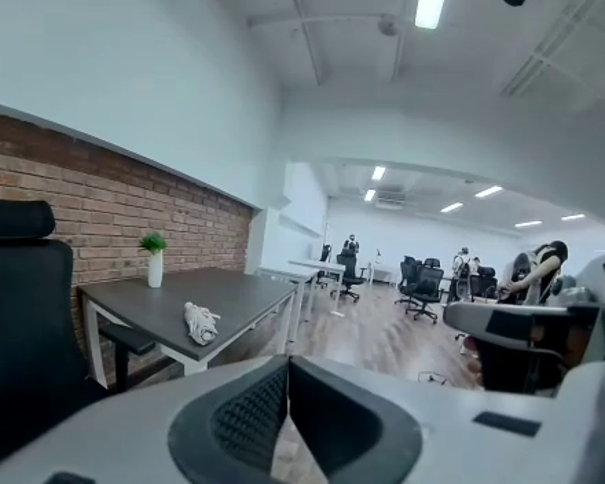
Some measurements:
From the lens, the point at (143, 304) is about 0.71 m away.
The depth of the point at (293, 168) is 2.73 m.
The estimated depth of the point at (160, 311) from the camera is 0.69 m.
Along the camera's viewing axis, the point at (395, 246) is 6.10 m out.
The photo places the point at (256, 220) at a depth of 2.51 m.
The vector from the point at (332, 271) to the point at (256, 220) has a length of 1.71 m.
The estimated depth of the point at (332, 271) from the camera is 3.59 m.
